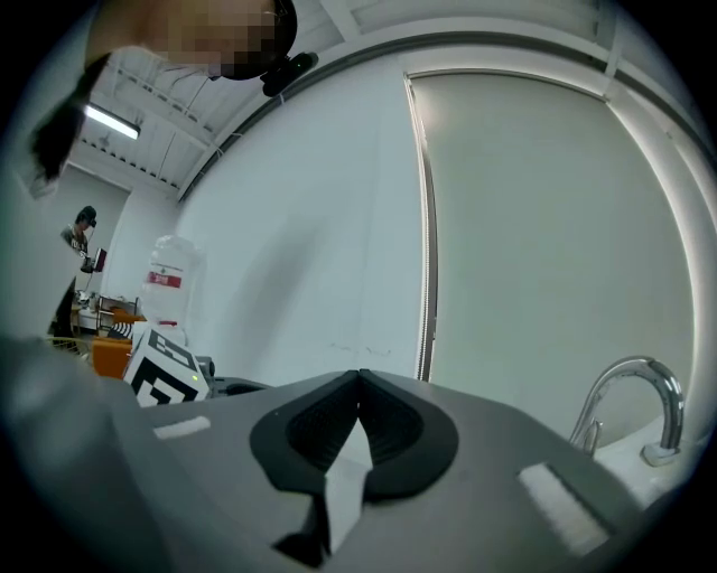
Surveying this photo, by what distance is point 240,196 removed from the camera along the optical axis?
67.5 cm

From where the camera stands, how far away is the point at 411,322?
0.860ft

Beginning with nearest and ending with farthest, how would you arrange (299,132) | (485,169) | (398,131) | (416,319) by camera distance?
1. (416,319)
2. (398,131)
3. (485,169)
4. (299,132)

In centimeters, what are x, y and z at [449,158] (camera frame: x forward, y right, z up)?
(48.4, 32.4, 45.6)

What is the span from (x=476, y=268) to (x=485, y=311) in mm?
114

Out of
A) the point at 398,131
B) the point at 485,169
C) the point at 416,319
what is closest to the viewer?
the point at 416,319

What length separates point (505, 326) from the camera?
1.075 feet

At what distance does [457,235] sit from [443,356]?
0.323 metres

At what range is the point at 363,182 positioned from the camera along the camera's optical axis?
372 mm

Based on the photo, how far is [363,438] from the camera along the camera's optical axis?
0.242 meters

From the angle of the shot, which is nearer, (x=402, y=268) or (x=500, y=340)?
(x=402, y=268)

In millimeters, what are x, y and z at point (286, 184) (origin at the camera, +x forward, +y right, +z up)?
(511, -255, 349)

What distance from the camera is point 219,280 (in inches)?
22.39

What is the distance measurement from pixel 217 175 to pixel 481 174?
1.968 m

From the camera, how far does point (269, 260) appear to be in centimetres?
44.6

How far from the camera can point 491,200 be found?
1.331 ft

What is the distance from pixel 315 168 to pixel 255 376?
63.3cm

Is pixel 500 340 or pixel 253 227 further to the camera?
pixel 253 227

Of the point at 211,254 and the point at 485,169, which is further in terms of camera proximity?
the point at 211,254

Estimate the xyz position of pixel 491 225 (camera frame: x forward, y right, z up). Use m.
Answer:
(0.393, 0.370, 0.166)

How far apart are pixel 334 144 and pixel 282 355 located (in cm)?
64.1

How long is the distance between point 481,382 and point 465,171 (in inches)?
24.91

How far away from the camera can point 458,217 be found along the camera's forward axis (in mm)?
433
